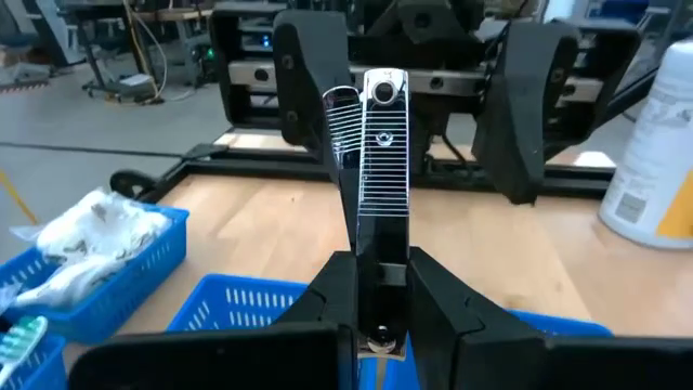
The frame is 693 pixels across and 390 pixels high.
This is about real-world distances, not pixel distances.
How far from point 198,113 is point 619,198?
3.731 meters

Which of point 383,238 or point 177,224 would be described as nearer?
point 383,238

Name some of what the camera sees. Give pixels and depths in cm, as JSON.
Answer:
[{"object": "short silvery ribbed tube", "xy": [378, 163], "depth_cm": 9.9}]

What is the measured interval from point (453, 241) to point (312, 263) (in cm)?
17.1

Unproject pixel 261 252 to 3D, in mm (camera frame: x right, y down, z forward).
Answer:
(-102, 63, 408)

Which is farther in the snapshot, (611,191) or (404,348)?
(611,191)

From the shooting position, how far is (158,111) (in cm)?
360.8

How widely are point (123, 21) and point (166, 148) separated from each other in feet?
7.290

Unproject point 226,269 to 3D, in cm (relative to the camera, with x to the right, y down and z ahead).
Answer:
(-13.5, 7.8, 38.5)

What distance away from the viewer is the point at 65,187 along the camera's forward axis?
89.47 inches

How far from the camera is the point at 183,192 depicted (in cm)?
52.4

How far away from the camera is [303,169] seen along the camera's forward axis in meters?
0.550

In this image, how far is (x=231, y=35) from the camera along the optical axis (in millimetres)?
162

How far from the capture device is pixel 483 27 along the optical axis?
6.17 inches

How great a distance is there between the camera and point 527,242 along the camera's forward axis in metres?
0.420

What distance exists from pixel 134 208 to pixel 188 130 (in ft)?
10.221

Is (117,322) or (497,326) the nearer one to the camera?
(497,326)

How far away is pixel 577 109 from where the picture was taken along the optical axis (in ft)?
0.562
